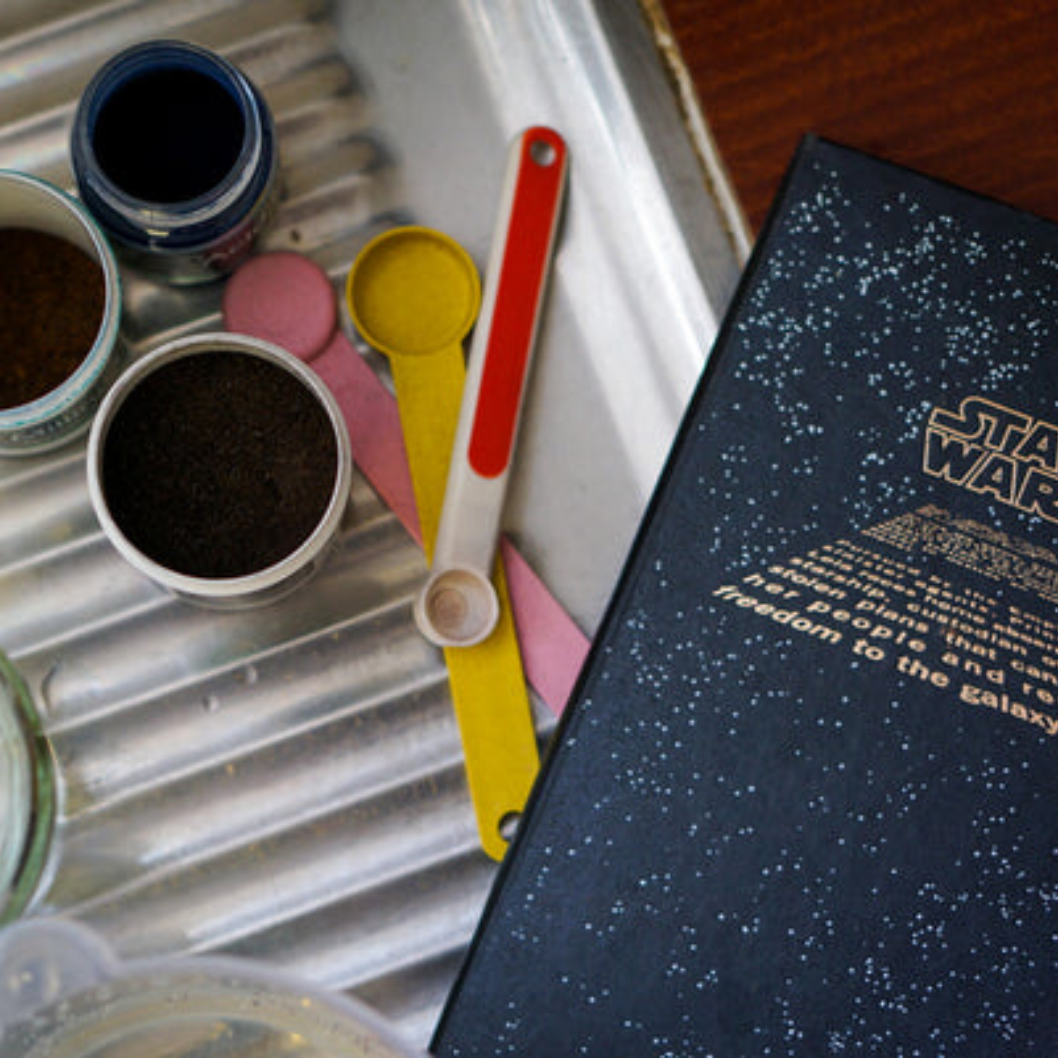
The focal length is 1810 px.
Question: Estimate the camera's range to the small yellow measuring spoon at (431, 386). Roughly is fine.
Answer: around 361 millimetres

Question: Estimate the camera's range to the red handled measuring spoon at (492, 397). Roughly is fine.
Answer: around 354 millimetres

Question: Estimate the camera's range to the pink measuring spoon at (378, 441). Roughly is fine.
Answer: around 359 millimetres

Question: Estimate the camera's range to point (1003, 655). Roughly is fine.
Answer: around 328 millimetres

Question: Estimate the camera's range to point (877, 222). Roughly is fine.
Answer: around 338 millimetres

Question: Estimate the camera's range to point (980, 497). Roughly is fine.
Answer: around 332 millimetres

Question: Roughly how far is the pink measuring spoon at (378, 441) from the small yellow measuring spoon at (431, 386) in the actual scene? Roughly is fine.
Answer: around 15 millimetres

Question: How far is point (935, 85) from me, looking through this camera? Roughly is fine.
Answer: around 353 millimetres

